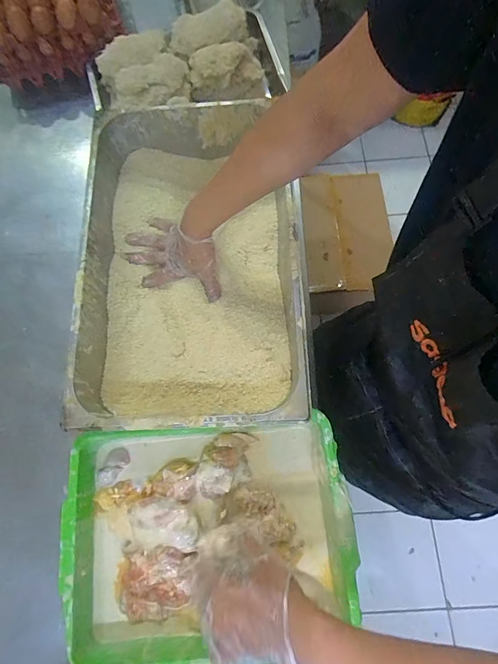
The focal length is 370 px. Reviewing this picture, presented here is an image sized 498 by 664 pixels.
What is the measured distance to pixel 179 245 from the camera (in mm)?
584

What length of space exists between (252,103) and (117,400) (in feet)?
1.70

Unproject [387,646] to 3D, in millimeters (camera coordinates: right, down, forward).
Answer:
(120, 273, 318)

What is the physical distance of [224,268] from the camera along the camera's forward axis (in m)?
0.64

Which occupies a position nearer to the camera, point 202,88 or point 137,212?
point 137,212

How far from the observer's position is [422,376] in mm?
402

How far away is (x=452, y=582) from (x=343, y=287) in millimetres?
1068

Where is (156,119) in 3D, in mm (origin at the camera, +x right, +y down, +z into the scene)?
(-158, -361, 623)

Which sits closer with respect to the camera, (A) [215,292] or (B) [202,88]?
(A) [215,292]

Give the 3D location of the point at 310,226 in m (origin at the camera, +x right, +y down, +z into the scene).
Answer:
(0.222, -0.382, 1.330)

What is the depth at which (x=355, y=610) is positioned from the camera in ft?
1.36

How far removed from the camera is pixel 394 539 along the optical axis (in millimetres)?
1284

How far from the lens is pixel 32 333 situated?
2.194 feet

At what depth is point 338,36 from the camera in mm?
1680

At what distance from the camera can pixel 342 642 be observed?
321mm

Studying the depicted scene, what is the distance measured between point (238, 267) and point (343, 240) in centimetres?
88.8

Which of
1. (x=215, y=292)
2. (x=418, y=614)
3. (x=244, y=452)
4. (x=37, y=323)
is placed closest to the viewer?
(x=244, y=452)

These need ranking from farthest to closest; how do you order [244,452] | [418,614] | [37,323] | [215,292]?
[418,614] → [37,323] → [215,292] → [244,452]

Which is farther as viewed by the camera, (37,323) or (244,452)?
(37,323)

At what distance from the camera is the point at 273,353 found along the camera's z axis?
1.793 feet

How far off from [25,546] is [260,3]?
1.15 meters

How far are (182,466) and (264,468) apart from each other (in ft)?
0.38

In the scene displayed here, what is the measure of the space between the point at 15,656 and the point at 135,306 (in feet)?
1.74
